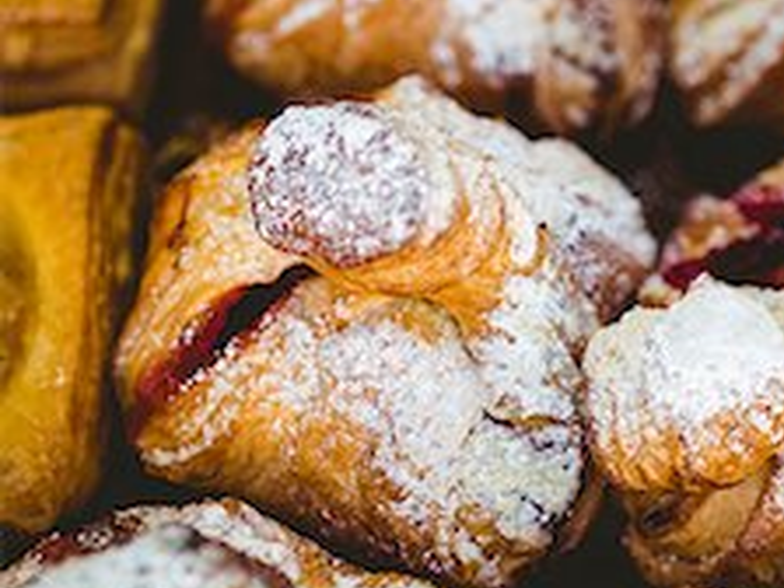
**Question:** Work out how far the point at (421,544) is from the camera's viewpoint. (Unit: mm)
**Answer:** 517

**Question:** Find the distance between the pastry near (383,327) and the camera. (Unit: mm)
**Answer:** 518

**Question:** what depth is the point at (92,54) at
(Unit: mm)
**Answer:** 590

**Question:** What's the distance to the point at (274,285) from the camera position, in mm?
**Answer:** 527

